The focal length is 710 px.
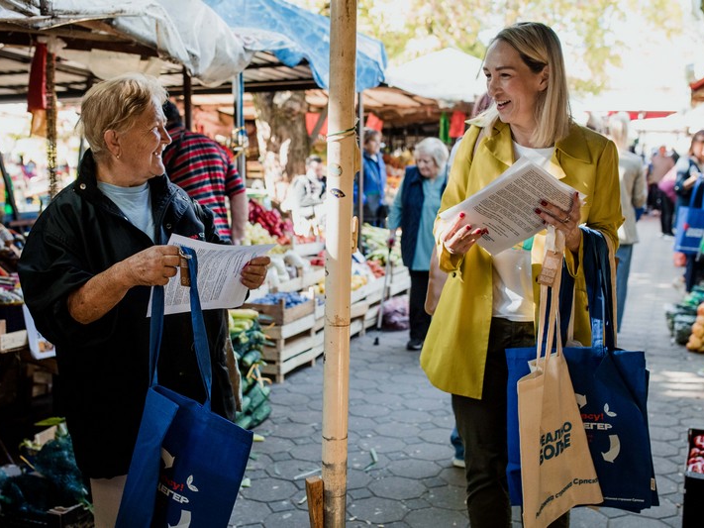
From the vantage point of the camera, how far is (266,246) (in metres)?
2.12

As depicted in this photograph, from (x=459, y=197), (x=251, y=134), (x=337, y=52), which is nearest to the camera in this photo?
(x=337, y=52)

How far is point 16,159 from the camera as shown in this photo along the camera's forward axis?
14.3 metres

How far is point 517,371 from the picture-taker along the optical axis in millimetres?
2233

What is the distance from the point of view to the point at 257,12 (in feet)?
22.1

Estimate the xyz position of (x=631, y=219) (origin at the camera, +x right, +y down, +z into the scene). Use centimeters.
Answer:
(234, -37, 596)

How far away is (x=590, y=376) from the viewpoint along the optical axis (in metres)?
2.31

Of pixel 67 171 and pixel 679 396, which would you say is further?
pixel 67 171

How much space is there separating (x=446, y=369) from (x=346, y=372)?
44cm

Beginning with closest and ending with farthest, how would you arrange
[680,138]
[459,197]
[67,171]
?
[459,197], [67,171], [680,138]

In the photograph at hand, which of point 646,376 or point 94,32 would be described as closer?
point 646,376

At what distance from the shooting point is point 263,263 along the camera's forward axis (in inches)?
90.9

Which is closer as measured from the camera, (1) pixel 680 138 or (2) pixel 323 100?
(2) pixel 323 100

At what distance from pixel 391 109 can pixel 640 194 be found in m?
9.29

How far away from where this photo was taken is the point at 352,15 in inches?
82.0

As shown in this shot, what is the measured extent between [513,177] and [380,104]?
12668 millimetres

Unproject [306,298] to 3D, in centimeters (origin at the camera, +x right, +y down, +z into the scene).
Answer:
(-42, 32, 657)

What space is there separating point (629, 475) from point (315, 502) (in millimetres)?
1050

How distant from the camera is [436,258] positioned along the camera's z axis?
2699 millimetres

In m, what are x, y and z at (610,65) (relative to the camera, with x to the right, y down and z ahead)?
(8.49, -6.51, 23.33)

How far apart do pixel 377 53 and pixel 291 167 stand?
14.3ft

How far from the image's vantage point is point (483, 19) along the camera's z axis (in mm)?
19055

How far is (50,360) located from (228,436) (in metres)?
3.00
